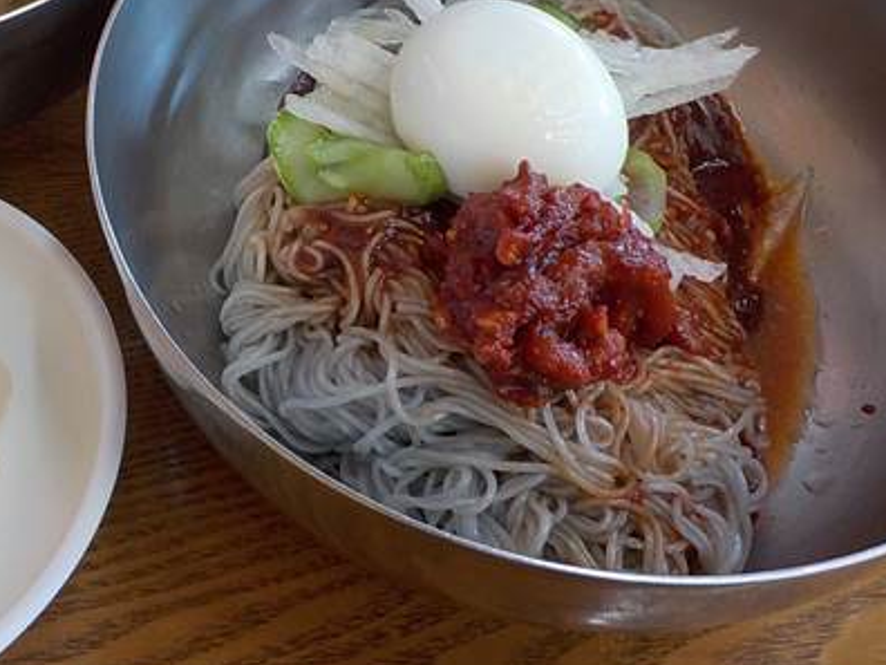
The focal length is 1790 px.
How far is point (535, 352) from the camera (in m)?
0.367
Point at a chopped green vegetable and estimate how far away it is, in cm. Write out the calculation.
Position in the image: (347, 166)
Edges: (269, 146), (448, 189)
Apparent span = sqrt((448 - 269)^2 + (189 - 146)^2) = 184 px
Actual span: about 4.2 cm
Distance = focal length * actual span / apparent span = 1790 * 4.2 / 184 = 40.9 cm
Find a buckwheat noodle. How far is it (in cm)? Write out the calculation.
Position in the image: (441, 406)
Edges: (249, 173), (746, 558)
Apparent span = sqrt((746 - 249)^2 + (558 - 173)^2) = 629 px
Actual span: about 13.5 cm
Distance = focal length * actual span / apparent span = 1790 * 13.5 / 629 = 38.4 cm
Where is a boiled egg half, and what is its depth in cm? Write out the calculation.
Position in the image: (509, 99)
Edges: (394, 61), (627, 139)
Apparent span = sqrt((627 - 394)^2 + (139 - 61)^2) = 246 px
Actual span: about 5.4 cm
Distance = focal length * actual span / apparent span = 1790 * 5.4 / 246 = 39.3 cm
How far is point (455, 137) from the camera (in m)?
0.396
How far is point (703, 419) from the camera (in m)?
0.394
